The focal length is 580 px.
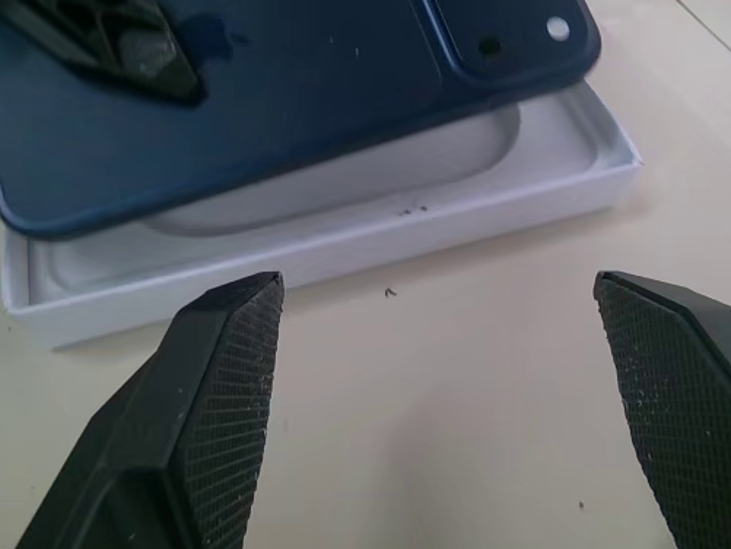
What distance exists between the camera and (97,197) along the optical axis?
0.137m

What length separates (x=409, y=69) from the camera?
0.486 ft

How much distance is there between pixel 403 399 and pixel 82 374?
8.4 centimetres

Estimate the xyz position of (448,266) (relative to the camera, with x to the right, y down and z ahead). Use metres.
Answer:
(0.025, -0.002, 0.174)

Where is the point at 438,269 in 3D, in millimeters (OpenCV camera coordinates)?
(22, -2, 174)

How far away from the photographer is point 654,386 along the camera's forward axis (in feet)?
0.264

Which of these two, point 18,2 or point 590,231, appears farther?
point 590,231

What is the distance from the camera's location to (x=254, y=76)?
0.473 feet

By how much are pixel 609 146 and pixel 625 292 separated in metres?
0.122

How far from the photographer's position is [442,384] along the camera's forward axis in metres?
0.154

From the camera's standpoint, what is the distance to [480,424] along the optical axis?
5.81 inches

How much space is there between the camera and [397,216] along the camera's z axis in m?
0.180

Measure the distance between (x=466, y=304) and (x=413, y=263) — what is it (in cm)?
2.0

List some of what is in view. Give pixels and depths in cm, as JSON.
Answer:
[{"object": "phone", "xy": [267, 47], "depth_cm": 14.6}]

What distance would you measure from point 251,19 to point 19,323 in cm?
9.8

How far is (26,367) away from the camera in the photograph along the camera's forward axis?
153 millimetres
